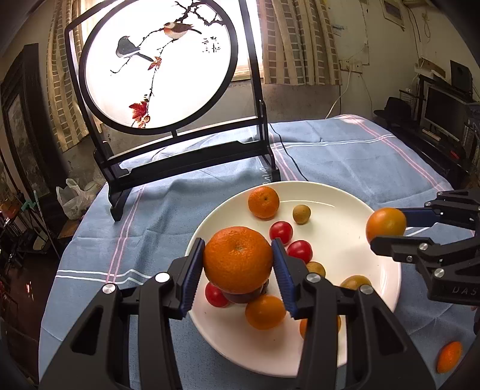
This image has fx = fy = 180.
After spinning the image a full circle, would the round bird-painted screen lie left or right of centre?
left
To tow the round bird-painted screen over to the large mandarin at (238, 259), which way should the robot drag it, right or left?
right
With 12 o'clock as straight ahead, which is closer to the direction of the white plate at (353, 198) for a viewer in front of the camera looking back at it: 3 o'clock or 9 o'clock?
9 o'clock
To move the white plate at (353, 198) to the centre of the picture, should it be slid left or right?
left
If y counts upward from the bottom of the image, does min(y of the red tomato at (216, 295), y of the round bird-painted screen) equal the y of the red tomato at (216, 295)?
yes
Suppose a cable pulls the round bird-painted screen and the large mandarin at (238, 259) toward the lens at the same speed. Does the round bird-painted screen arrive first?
no
